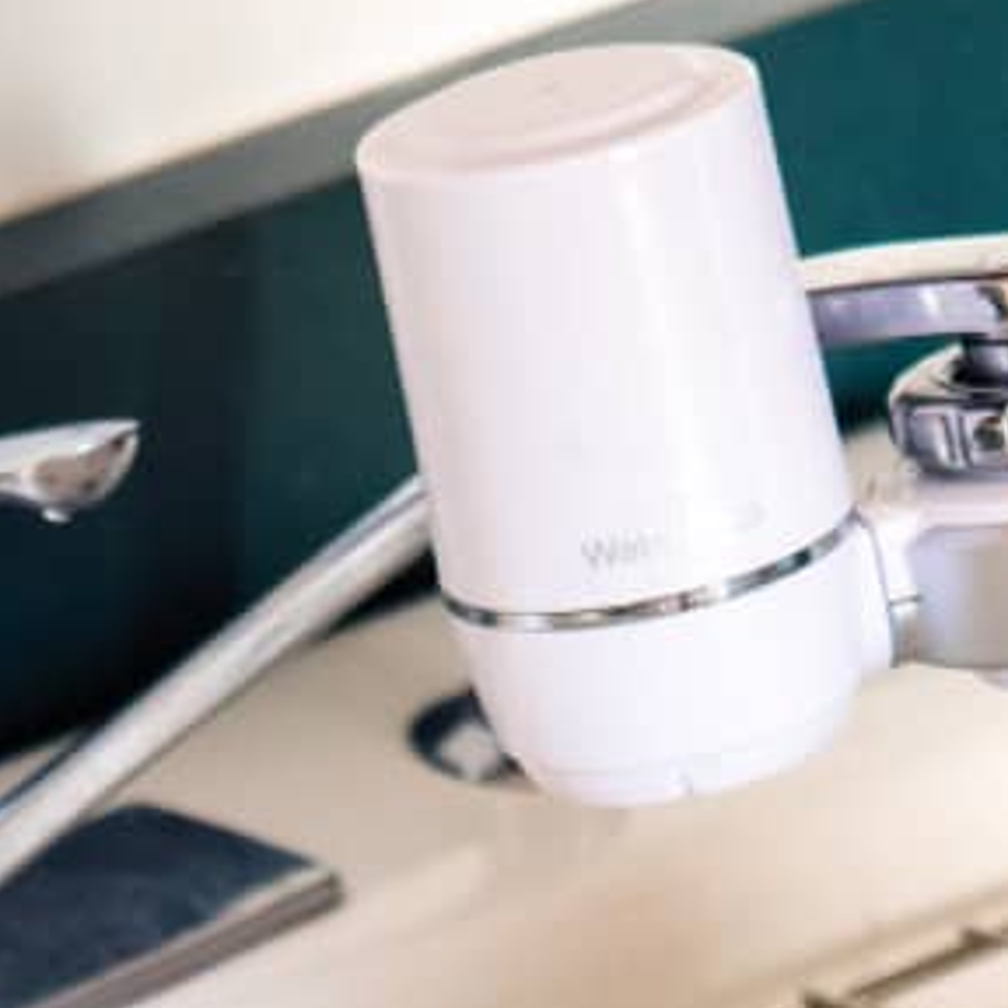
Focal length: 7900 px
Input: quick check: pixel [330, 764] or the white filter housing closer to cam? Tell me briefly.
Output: Looks like the white filter housing.
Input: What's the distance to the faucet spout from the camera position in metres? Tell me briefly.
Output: About 1.40 m.
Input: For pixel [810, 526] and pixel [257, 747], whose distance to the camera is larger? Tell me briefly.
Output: Probably pixel [257, 747].
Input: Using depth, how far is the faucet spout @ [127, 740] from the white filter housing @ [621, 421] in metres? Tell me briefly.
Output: Roughly 0.16 m in a straight line.
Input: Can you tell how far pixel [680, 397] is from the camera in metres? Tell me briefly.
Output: Maybe 1.27 m.
